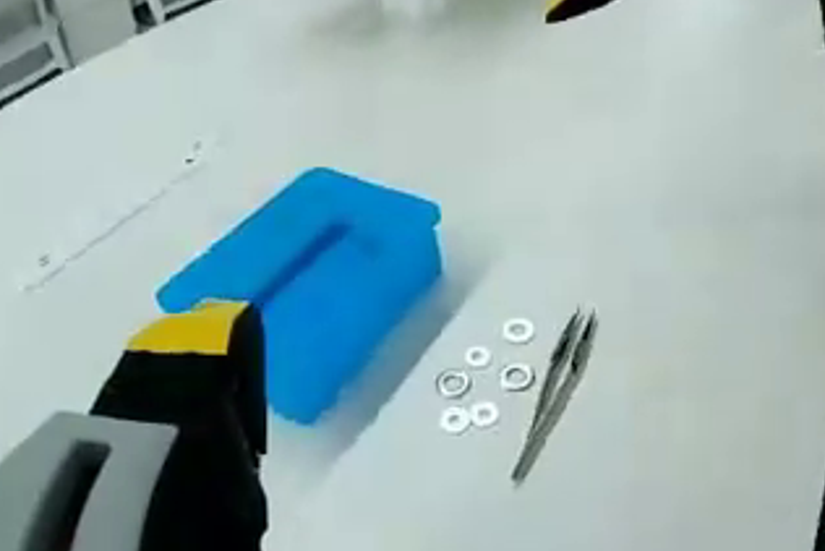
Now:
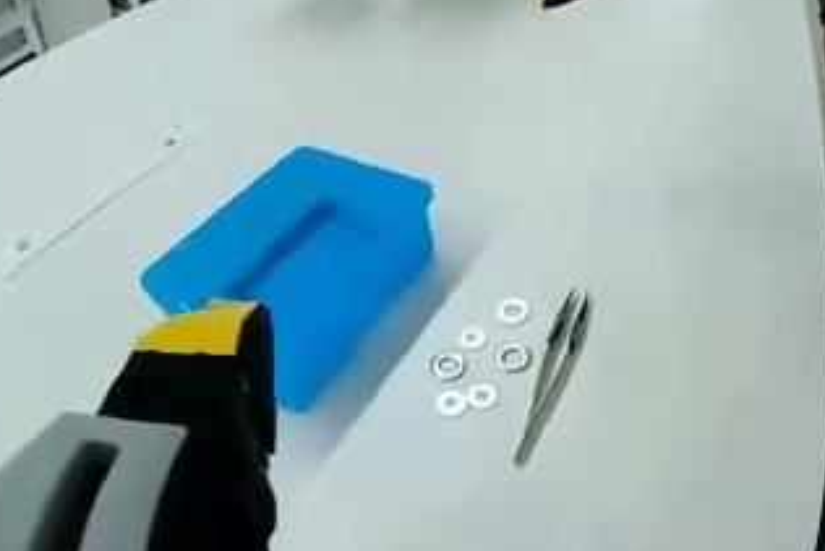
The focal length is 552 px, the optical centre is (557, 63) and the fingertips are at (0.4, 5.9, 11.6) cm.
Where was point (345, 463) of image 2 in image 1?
[349, 478]
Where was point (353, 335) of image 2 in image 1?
[360, 352]
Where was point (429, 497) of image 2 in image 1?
[426, 507]
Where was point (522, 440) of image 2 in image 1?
[521, 456]
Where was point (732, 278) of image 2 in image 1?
[736, 298]
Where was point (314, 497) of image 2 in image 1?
[317, 510]
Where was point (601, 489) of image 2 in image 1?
[595, 505]
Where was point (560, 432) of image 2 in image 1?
[561, 448]
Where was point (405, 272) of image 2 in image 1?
[413, 291]
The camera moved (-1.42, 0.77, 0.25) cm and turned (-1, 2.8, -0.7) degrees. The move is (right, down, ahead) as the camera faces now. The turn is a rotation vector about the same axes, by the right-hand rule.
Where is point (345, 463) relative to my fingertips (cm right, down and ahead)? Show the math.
Same point in image 1: (349, 478)
Lens distortion: too large to triangulate
Estimated depth: about 20.2 cm
Right of the camera: about -10.3 cm
Down from the camera: about 19.5 cm
From the fingertips = (right, down, depth) - fingertips = (-10.3, 19.5, 20.2) - (0.4, 5.9, 11.6) = (-10.7, 13.6, 8.6) cm
Between the fingers? no
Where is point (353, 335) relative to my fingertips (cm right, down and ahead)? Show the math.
Same point in image 1: (360, 352)
Lens distortion: too large to triangulate
Estimated depth: about 26.8 cm
Right of the camera: about -11.4 cm
Down from the camera: about 15.3 cm
From the fingertips = (right, down, depth) - fingertips = (-11.4, 15.3, 26.8) - (0.4, 5.9, 11.6) = (-11.8, 9.4, 15.2) cm
Between the fingers? no
